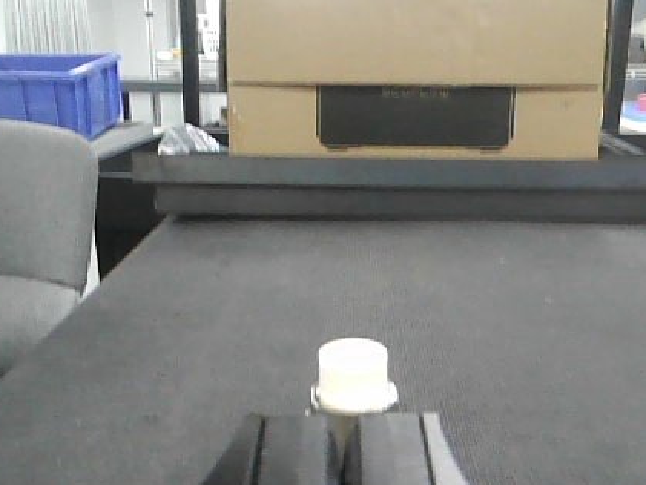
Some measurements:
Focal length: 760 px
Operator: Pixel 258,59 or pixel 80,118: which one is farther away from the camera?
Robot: Pixel 80,118
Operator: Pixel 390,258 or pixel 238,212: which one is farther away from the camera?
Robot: Pixel 238,212
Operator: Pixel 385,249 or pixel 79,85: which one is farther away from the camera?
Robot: Pixel 79,85
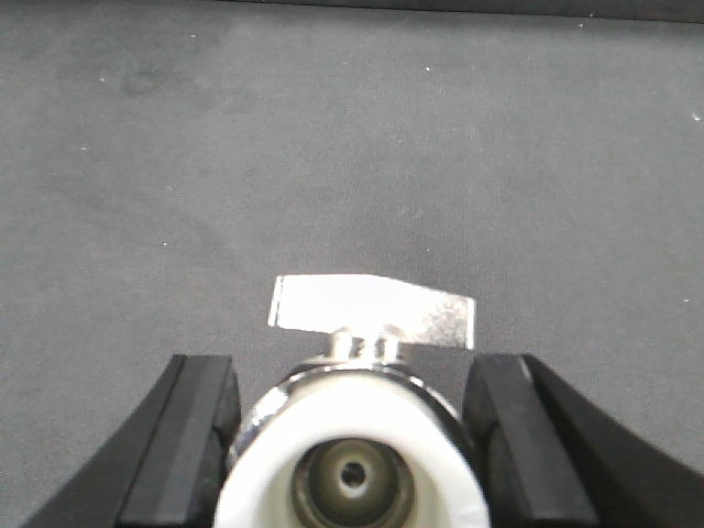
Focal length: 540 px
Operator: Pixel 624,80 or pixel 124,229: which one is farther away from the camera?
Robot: Pixel 624,80
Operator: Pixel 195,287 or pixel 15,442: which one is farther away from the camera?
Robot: Pixel 195,287
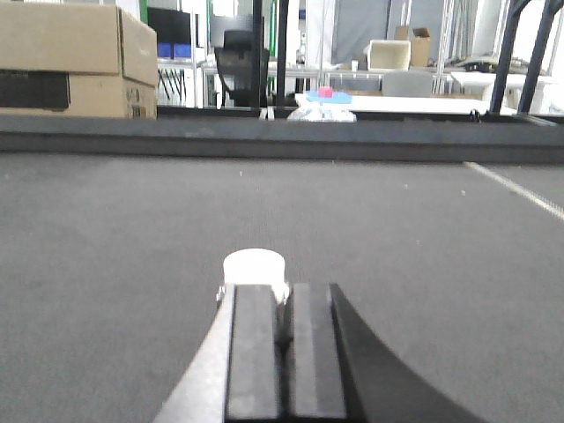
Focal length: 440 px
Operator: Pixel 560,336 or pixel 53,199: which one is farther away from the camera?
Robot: Pixel 53,199
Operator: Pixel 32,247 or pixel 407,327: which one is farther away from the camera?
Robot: Pixel 32,247
